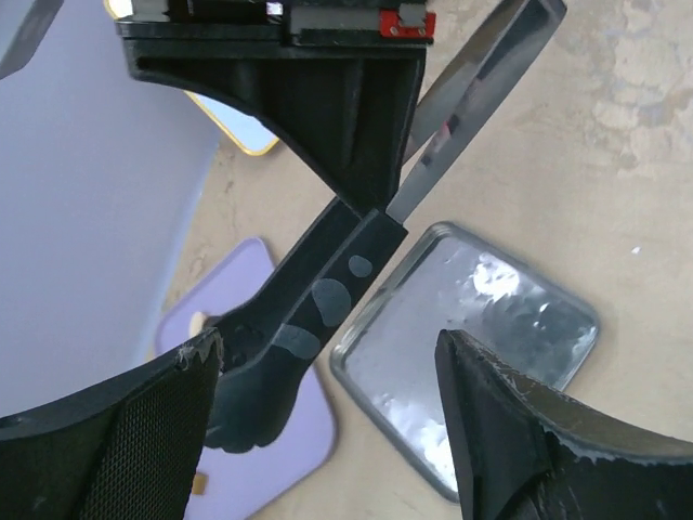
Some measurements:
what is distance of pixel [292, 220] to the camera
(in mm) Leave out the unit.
590
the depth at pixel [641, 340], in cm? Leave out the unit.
32.2
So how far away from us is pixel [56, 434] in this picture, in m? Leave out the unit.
0.070
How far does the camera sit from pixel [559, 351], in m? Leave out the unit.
0.346
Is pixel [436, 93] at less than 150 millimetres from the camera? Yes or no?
no
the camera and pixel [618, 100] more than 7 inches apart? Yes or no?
yes
